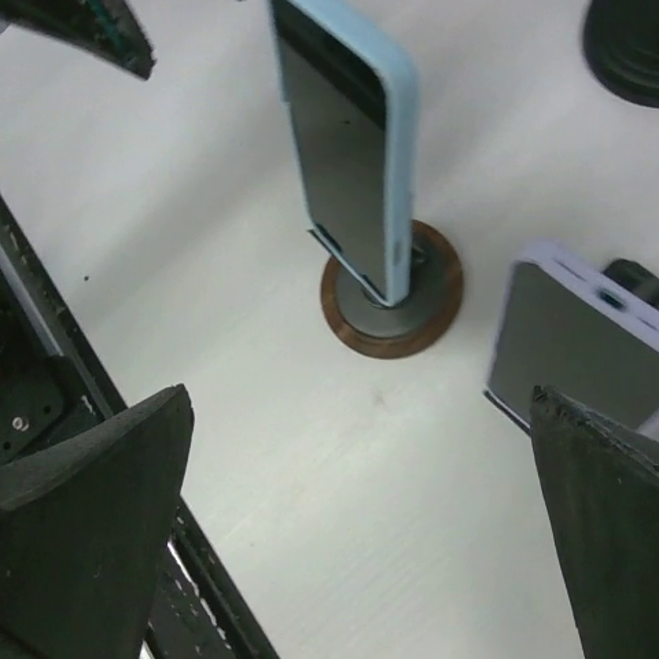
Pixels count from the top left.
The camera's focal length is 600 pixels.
Measured at the fingertips, my distance to the blue case near x=357, y=35 is 4.5 inches.
The separation between the fingertips and the phone near x=588, y=342 measures 4.1 inches.
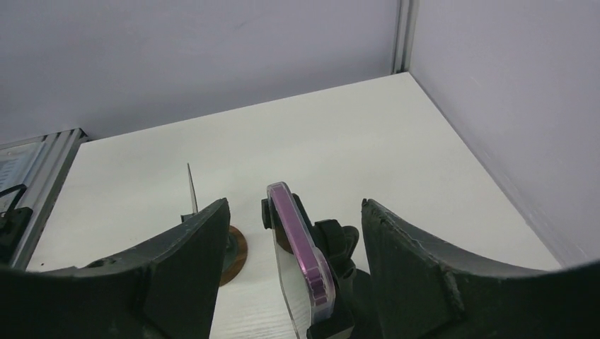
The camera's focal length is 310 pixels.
Measured at the fingertips, my distance to the small round wooden disc near x=230, y=273 is 11.3 inches.
The separation between the fingertips and the phone near x=305, y=273 measures 1.3 inches.
